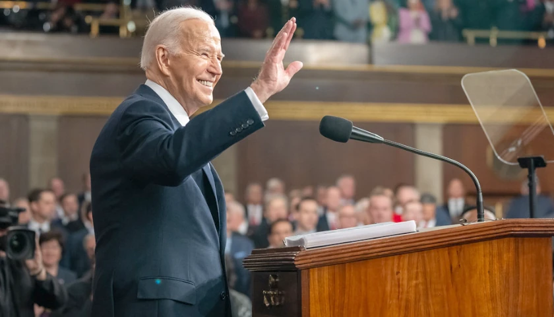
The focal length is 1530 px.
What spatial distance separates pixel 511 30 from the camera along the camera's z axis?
18.8 metres

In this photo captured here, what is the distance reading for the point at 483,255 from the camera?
3455 millimetres

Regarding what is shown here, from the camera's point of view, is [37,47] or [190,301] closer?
[190,301]

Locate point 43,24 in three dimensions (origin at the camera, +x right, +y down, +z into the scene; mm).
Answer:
(-2663, -1533, 17531)

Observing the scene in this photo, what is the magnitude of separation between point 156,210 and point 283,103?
48.1 ft

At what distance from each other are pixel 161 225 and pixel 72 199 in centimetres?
1005

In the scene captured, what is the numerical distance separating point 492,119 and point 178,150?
115 inches

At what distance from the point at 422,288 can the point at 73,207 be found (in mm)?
10546

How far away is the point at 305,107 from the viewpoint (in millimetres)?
18484

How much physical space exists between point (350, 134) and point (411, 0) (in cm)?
1445

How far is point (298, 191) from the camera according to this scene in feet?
54.0

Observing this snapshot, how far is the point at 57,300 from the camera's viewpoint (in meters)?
8.08

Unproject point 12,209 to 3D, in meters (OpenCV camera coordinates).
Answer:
(-1.29, 0.25, 7.51)

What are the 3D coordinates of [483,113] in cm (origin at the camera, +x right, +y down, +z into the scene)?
(84, -18, 623)

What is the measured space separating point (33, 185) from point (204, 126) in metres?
13.7

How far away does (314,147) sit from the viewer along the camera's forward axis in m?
18.8

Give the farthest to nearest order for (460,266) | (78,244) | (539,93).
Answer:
(78,244) → (539,93) → (460,266)

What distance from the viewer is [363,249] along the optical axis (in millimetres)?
3299

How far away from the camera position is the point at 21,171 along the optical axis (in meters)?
17.2

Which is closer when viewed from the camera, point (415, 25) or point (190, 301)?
point (190, 301)

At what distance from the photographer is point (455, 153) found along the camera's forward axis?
1908cm

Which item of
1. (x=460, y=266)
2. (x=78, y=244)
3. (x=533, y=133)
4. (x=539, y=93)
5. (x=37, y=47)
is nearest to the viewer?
(x=460, y=266)

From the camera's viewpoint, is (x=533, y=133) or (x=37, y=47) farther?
(x=37, y=47)
